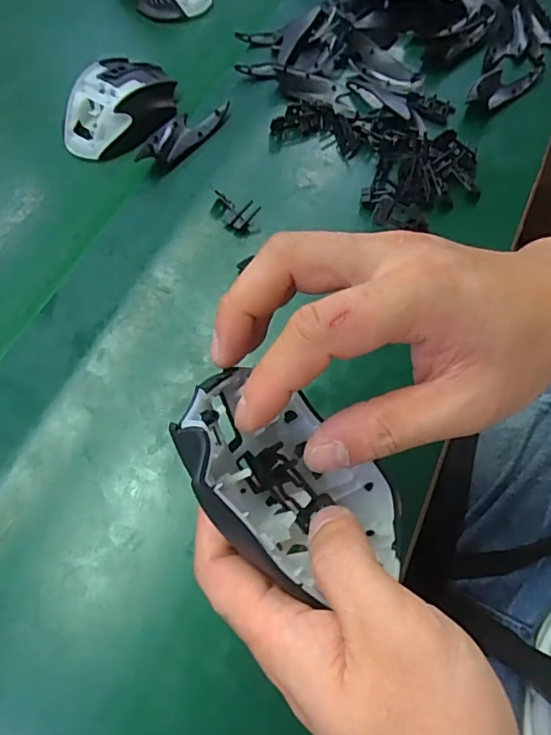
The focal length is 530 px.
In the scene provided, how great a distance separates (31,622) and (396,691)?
8.77 inches

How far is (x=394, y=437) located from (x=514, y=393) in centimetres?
5.2

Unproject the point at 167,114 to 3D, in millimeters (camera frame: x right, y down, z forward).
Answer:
(-95, -223, 472)

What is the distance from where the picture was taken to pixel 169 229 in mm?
419

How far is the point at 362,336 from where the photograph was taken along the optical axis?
191 millimetres

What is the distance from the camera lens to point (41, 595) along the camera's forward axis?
0.299 m

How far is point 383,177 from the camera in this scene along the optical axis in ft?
1.419

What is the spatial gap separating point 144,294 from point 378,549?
252mm

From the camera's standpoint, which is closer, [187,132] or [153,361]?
[153,361]

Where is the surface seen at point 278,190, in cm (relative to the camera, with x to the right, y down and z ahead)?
(0.3, -14.4, 43.5)

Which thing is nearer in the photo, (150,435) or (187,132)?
(150,435)

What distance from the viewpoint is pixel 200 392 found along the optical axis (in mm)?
212

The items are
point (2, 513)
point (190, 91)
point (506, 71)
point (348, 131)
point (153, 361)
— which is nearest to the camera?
point (2, 513)

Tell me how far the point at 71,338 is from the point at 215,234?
0.451ft

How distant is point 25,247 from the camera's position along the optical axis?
0.416 meters

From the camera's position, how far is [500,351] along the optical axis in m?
0.202

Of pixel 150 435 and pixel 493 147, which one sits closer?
pixel 150 435

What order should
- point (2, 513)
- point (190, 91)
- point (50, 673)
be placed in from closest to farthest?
point (50, 673) → point (2, 513) → point (190, 91)

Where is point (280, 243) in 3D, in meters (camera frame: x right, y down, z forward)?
(0.002, -0.048, 0.206)

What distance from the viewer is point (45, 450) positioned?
0.335m

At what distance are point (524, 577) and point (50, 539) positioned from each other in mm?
312

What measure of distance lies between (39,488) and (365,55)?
1.524ft

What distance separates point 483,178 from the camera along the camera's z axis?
1.525 feet
